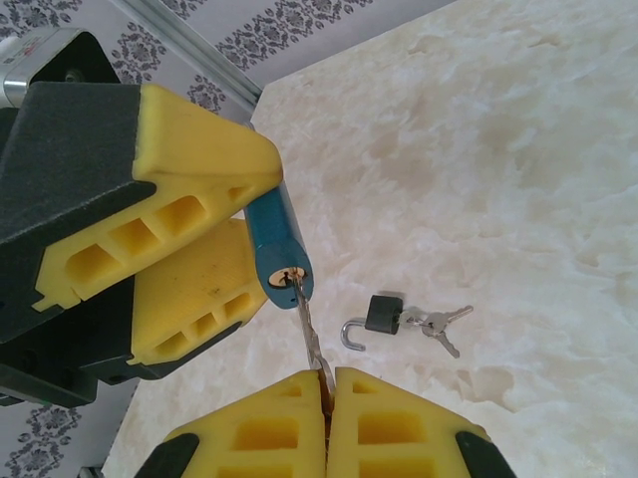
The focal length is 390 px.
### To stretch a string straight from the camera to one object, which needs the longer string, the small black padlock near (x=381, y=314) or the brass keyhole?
The small black padlock

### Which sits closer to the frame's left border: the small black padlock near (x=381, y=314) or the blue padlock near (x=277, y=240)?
The blue padlock

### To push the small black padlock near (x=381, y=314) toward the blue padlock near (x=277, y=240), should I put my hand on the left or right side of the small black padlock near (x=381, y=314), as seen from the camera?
Right

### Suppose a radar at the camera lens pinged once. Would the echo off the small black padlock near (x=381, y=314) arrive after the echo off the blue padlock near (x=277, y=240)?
Yes

